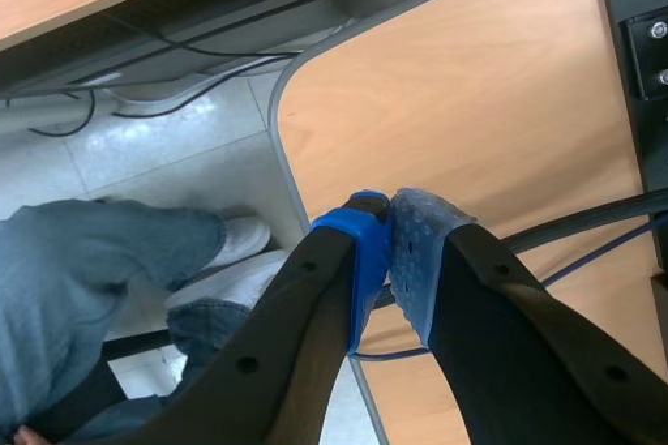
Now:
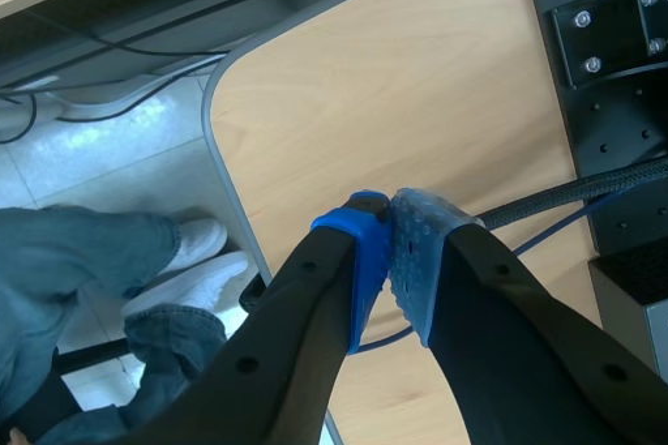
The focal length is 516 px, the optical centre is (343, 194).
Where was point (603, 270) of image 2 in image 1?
[667, 287]
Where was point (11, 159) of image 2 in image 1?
[67, 152]
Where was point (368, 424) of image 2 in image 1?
[416, 429]
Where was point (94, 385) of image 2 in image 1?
[135, 373]
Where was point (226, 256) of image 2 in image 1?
[268, 254]
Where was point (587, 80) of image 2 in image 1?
[660, 92]
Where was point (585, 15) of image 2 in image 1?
[661, 25]
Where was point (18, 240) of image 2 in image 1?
[77, 230]
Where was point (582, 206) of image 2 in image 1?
[647, 221]
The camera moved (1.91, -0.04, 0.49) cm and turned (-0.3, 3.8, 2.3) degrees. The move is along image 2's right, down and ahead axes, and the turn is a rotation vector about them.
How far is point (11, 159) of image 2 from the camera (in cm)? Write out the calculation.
In image 1: (67, 152)
Lens distortion: small
Without the rotation = (67, 152) rotated by (0.3, -3.8, -2.3) degrees = (20, 160)
Parallax in x = 20 - 11 = 9 px, too small to triangulate
Depth ≈ 114.0 cm
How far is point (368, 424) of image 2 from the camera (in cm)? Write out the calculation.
In image 1: (416, 429)
Lens distortion: small
Without the rotation = (416, 429) rotated by (0.3, -3.8, -2.3) degrees = (390, 422)
Parallax in x = 390 - 368 = 22 px
Pixels from centre = 390 - 343 = 47 px
Depth = (focal length · move right - pixels from centre · move ahead) / parallax = (516 · 1.91 - 47 · 0.49) / 22 = (985.56 - 23.03) / 22 = 962.53 / 22 = 43.8 cm
